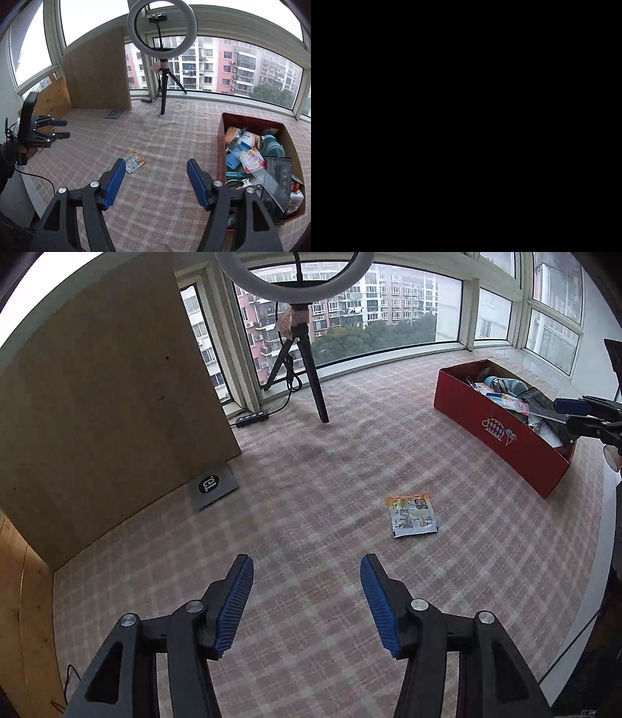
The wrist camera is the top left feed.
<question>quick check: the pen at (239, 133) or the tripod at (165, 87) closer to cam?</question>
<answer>Between the pen at (239, 133) and the tripod at (165, 87), the lens is nearest to the pen.</answer>
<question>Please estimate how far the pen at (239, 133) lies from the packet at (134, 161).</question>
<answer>The estimated distance from the packet at (134, 161) to the pen at (239, 133) is 11.8 in.</answer>
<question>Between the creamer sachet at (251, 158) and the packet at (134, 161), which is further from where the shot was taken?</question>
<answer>For the packet at (134, 161) versus the creamer sachet at (251, 158), the deeper object is the packet.</answer>
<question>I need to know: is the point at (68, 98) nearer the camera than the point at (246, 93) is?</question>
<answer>no</answer>
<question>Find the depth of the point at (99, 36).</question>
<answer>The estimated depth of the point at (99, 36) from the camera is 15.9 in.</answer>
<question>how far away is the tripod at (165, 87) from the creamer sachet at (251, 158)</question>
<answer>The distance of the creamer sachet at (251, 158) from the tripod at (165, 87) is about 15.1 in.</answer>
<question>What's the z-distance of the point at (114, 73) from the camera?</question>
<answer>The point at (114, 73) lies at roughly 19.1 in from the camera.</answer>
